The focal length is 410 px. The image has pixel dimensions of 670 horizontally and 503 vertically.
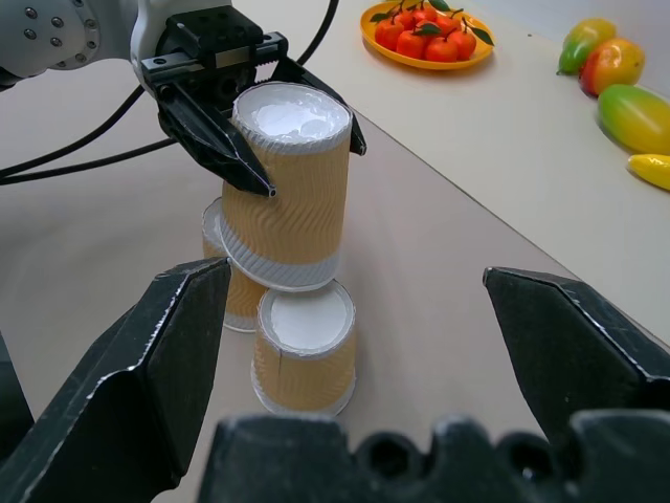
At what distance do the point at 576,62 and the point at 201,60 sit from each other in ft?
1.935

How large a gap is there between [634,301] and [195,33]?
388 mm

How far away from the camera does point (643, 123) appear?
46.7 centimetres

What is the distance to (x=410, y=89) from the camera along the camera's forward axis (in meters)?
0.545

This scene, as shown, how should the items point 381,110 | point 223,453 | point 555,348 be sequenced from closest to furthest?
point 223,453
point 555,348
point 381,110

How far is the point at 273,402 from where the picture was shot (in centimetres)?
25.9

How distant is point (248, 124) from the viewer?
6.93 inches

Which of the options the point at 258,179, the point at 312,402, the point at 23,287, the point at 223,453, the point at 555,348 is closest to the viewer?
the point at 223,453

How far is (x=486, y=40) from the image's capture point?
0.601 metres

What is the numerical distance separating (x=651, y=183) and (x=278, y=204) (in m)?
0.464

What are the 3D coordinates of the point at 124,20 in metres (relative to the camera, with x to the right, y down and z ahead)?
(-0.116, -0.129, 0.231)

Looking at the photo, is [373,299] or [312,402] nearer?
[312,402]

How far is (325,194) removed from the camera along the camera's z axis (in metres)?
0.196

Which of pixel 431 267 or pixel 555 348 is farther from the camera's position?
pixel 431 267

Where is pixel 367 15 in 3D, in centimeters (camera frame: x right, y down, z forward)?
(5.7, -35.7, 62.8)

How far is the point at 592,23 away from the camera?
0.579 metres

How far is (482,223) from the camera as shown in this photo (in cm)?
39.7

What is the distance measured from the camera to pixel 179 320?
0.223 ft

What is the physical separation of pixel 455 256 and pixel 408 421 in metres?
0.155

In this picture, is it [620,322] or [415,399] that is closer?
[620,322]

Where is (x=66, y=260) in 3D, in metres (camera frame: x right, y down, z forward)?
(-0.212, 0.009, 0.330)

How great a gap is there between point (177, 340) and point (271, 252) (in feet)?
0.475

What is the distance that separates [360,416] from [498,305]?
203 mm
